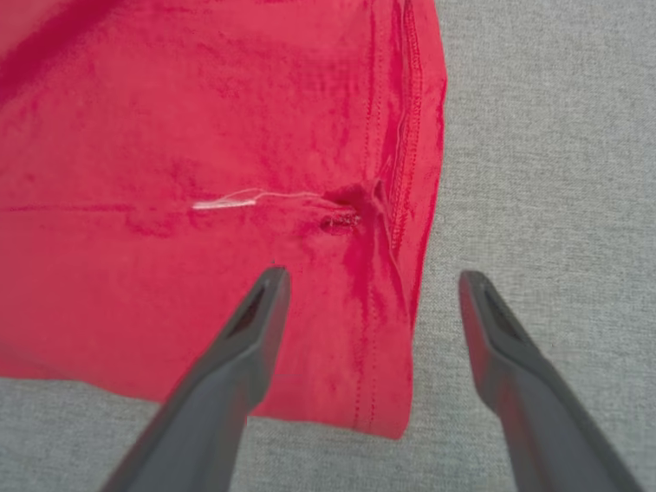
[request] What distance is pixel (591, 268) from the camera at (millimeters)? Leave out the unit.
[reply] 160
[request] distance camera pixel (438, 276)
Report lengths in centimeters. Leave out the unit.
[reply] 16.6
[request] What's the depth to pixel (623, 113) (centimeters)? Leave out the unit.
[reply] 18.1
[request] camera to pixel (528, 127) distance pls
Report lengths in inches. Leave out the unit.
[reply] 7.1
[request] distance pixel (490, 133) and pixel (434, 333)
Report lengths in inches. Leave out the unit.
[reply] 3.6
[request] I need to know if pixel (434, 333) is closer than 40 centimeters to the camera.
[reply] yes
